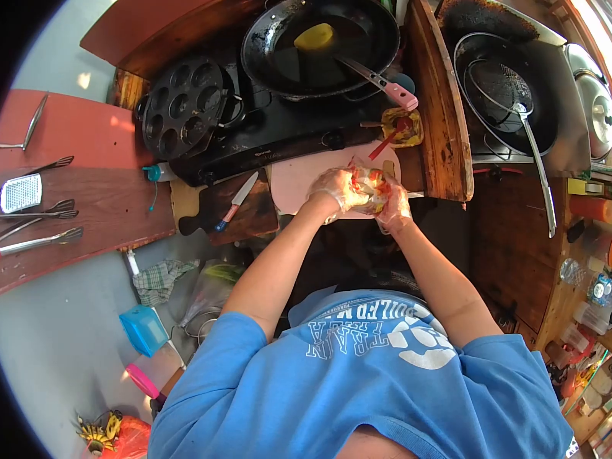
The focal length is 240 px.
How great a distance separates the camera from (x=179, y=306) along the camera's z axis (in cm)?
79.1

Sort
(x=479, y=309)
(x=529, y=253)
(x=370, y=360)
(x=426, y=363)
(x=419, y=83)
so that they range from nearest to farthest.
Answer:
(x=426, y=363) → (x=370, y=360) → (x=479, y=309) → (x=419, y=83) → (x=529, y=253)

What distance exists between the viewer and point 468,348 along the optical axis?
237 millimetres

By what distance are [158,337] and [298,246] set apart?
1.854 ft

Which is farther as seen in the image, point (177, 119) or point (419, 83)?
point (177, 119)

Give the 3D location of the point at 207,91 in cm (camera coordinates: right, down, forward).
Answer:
(-25.6, -33.8, 47.6)

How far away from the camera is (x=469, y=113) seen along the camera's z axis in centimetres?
44.1

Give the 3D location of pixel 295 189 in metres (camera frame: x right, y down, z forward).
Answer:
(-0.030, -0.107, 0.624)

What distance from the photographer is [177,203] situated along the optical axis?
2.306ft

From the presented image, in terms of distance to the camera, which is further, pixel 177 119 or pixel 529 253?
pixel 529 253

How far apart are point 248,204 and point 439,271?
20.20 inches

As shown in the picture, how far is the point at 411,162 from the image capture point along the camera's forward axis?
55.6cm

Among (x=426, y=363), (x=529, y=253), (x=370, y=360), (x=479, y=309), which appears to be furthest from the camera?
(x=529, y=253)

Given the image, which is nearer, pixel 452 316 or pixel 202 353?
pixel 202 353

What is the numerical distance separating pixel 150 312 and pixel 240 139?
0.563 meters

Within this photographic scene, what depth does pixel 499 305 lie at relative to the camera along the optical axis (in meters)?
0.797

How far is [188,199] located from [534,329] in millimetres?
1344

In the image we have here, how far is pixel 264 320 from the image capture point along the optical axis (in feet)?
1.169

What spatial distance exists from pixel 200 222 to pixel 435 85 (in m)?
0.715

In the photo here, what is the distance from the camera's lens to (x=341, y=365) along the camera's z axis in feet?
0.791

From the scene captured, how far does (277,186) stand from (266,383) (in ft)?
1.669

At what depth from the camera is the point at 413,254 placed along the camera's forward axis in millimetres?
436

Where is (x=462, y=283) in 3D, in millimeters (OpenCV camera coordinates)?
(275, 97, 345)
